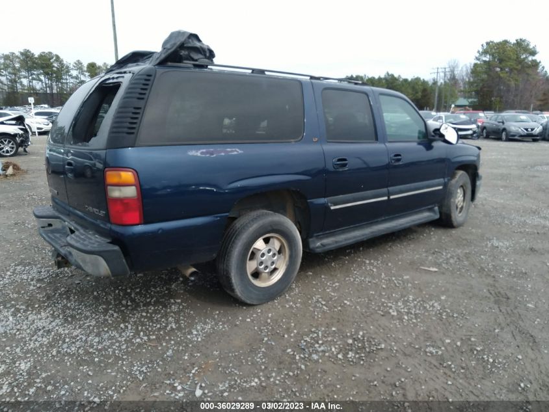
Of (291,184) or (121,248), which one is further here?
(291,184)

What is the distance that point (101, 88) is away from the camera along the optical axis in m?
3.27

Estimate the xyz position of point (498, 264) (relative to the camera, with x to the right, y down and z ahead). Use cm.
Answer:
(236, 62, 426)

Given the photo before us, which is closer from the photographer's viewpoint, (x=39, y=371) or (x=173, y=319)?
(x=39, y=371)

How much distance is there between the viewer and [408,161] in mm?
4466

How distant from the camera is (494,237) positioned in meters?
5.16

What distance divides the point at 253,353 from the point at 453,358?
1332mm

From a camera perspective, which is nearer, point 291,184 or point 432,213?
point 291,184

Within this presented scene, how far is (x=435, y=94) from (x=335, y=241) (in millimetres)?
79824

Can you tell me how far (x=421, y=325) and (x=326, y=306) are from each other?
2.46ft

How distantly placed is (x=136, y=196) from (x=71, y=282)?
5.77 feet

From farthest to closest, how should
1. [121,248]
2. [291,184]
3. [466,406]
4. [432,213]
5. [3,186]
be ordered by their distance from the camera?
[3,186]
[432,213]
[291,184]
[121,248]
[466,406]

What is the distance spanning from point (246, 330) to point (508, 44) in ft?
212

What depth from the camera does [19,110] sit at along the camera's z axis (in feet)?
113

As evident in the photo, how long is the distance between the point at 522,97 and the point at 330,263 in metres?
65.0

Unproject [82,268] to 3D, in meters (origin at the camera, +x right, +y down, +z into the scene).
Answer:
(-1.37, 0.45, 2.89)

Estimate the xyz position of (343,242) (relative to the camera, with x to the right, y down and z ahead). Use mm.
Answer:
(663, 352, 3907)

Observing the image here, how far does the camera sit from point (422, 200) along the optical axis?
190 inches

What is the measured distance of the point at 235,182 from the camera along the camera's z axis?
302cm

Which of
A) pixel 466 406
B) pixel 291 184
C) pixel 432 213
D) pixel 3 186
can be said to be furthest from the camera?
pixel 3 186

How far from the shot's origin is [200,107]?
297 centimetres

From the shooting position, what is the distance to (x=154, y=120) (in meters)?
2.75

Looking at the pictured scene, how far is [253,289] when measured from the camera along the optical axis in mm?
3308
